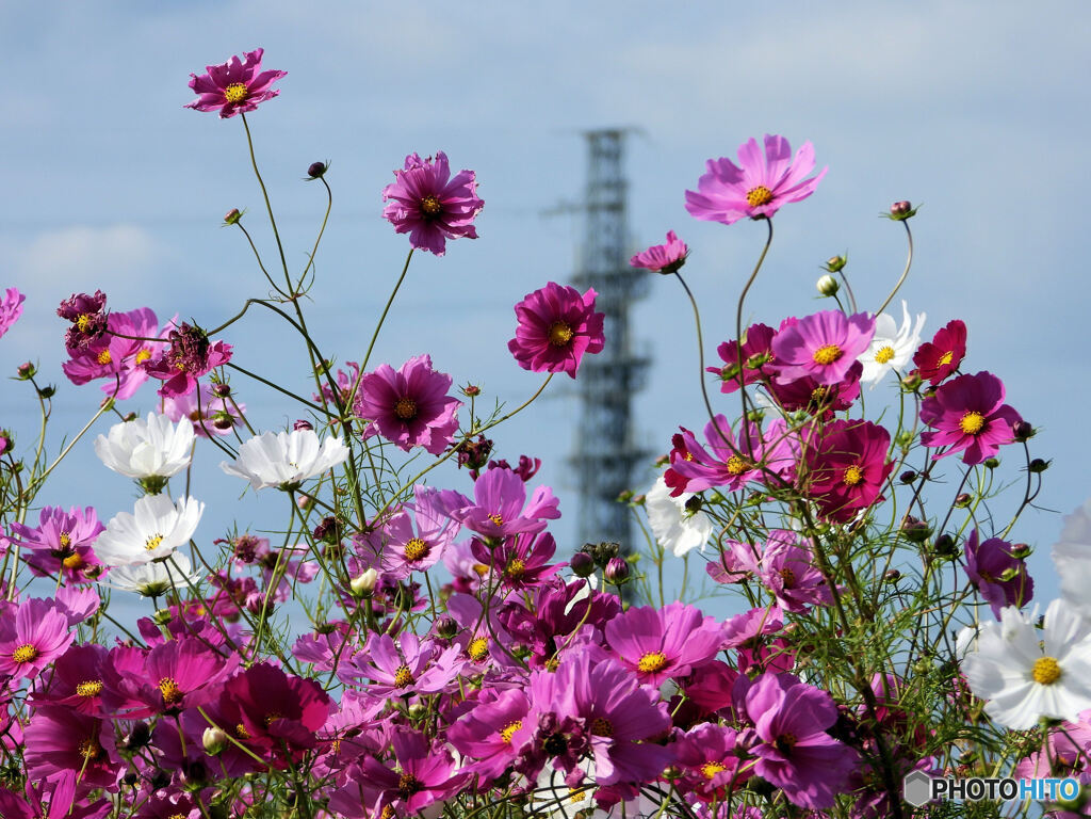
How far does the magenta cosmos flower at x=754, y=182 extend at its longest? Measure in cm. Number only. 7.6
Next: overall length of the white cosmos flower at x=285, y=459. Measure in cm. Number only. 7.4
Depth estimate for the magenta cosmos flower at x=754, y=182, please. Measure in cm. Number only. 100.8
